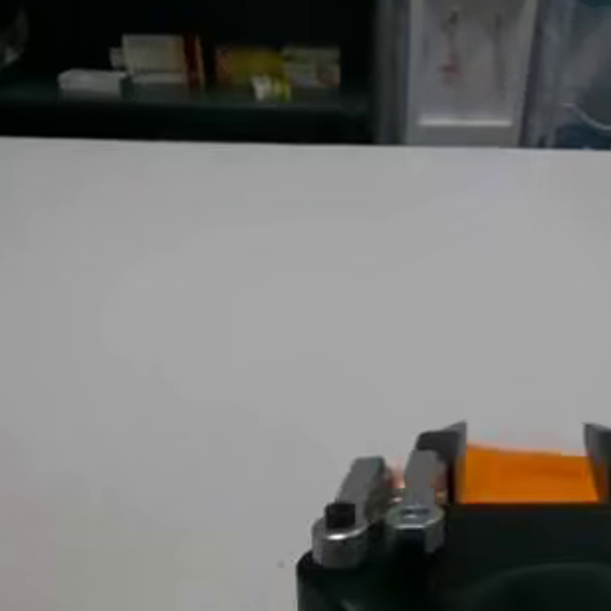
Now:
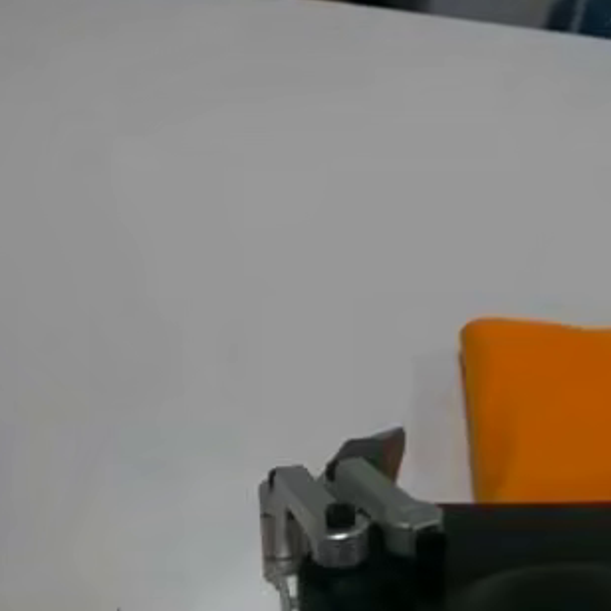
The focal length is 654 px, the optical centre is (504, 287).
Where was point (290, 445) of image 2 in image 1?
[3, 515]
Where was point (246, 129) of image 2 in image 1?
[84, 249]
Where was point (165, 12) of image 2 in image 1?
[49, 165]
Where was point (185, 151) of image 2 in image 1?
[17, 270]
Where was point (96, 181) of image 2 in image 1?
out of view
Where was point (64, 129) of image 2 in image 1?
out of view
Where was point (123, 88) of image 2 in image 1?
out of view
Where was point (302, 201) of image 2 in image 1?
[113, 302]
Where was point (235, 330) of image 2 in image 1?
out of view
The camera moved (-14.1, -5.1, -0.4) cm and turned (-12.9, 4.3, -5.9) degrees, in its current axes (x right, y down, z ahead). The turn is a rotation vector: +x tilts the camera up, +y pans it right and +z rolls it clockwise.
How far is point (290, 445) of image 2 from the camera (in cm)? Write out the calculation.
Same point in image 1: (3, 515)
Lens distortion: too large to triangulate
Depth ≈ 25.9 cm
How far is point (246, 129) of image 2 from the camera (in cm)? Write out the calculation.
Same point in image 1: (84, 249)
Lens distortion: small
Corrected for the turn = (84, 249) rotated by (12.9, -4.3, 5.9) degrees = (3, 39)
Shift in x = 3 - 246 = -243 px
Pixels from centre = 3 - 504 = -501 px
Depth = (focal length × move right - pixels from centre × move ahead) / shift = (654 × (-14.1) - (-501) × (-0.4)) / (-243) = (-9221.4 - 200.4) / (-243) = -9421.8 / (-243) = 38.8 cm
